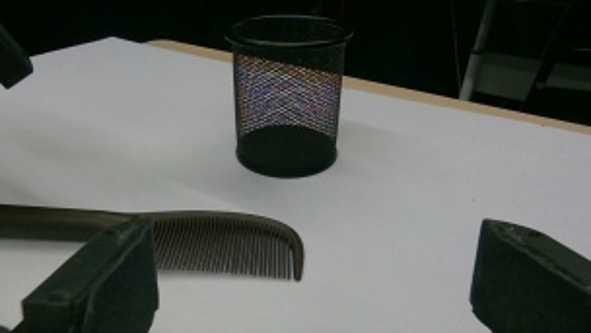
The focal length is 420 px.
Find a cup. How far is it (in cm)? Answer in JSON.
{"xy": [288, 45], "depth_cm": 25.9}
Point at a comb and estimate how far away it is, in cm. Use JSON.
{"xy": [228, 242], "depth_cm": 25.4}
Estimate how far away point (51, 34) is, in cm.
130.1
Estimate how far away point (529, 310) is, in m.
0.080
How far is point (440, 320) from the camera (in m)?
0.211
